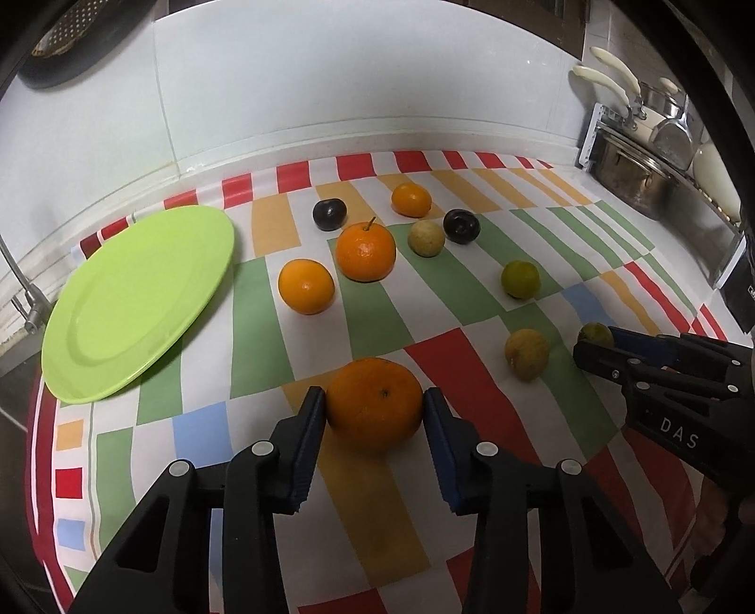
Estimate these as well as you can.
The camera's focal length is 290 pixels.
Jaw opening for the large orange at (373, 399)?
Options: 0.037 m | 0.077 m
0.037 m
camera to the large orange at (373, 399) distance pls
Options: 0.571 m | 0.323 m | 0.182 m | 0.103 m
0.103 m
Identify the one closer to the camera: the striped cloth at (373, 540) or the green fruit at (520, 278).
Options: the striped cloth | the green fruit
the striped cloth
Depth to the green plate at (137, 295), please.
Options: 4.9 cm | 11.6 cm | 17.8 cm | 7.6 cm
17.8 cm
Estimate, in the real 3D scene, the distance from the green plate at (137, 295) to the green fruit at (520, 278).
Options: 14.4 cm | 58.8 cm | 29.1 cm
29.1 cm
